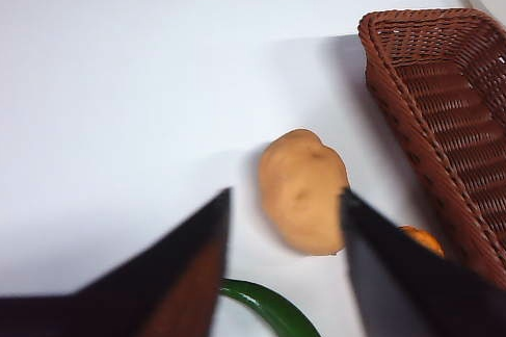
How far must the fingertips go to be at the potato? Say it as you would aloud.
seven inches
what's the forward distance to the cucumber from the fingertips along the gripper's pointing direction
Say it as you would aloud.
five inches
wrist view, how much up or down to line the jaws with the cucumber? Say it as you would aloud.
down: six inches
